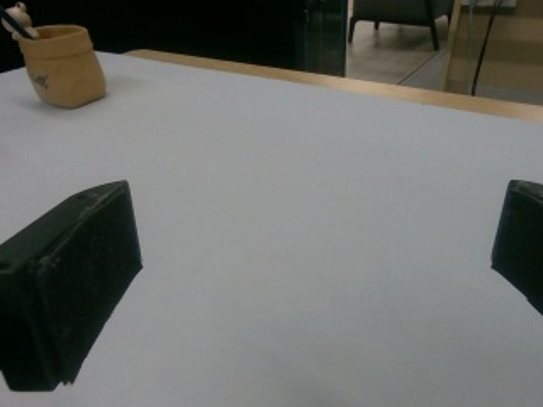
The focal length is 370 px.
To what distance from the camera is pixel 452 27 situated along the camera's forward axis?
4.376 feet

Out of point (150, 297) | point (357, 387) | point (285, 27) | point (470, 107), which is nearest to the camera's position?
point (357, 387)

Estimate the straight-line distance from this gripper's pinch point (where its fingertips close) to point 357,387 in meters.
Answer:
0.082

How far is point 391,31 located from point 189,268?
4.024 metres

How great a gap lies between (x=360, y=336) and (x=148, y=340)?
10.1cm

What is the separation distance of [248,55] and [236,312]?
1.476 metres

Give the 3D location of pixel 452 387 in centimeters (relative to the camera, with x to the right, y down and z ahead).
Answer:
(7.3, 7.5, 14.5)

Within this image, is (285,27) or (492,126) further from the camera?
(285,27)

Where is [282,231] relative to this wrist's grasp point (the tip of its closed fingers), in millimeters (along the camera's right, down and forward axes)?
(-7, 11, 124)

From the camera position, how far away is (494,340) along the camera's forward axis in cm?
16.0

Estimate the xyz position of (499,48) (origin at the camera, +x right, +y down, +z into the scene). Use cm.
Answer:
(81.3, -55.3, 126.5)

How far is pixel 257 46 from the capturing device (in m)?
1.500

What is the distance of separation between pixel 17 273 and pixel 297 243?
0.176m

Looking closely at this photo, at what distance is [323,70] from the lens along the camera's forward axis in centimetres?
191.8

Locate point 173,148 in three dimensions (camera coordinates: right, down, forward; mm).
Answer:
(-88, -50, 341)

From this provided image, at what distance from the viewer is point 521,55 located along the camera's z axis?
123.9 cm

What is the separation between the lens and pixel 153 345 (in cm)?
17.7

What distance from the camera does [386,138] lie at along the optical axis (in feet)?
1.070

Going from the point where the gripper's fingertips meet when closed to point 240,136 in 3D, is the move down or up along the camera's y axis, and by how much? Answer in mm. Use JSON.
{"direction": "up", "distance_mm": 70}

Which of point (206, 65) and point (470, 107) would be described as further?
point (206, 65)

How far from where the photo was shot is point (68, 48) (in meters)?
0.407

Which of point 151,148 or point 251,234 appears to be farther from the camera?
point 151,148

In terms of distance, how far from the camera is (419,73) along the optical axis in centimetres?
251.9

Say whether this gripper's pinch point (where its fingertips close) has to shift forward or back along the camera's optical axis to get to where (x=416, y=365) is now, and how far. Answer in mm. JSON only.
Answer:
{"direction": "forward", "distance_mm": 43}

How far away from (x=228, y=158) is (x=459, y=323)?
0.710 ft

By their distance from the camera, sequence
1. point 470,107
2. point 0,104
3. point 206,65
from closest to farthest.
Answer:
1. point 470,107
2. point 0,104
3. point 206,65

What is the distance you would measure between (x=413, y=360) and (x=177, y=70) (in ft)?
1.650
